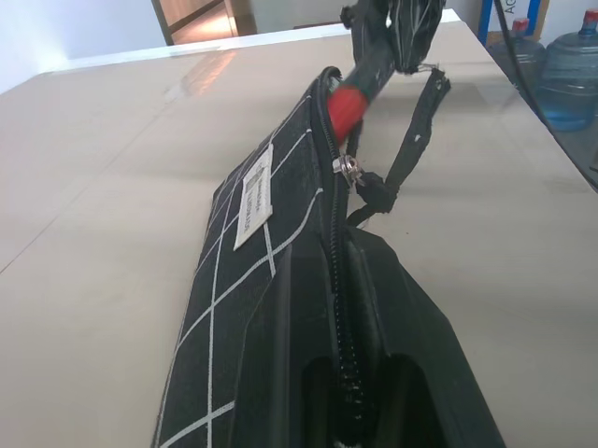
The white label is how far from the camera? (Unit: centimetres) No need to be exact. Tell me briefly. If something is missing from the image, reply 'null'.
From the lens, the white label is about 17 centimetres away.
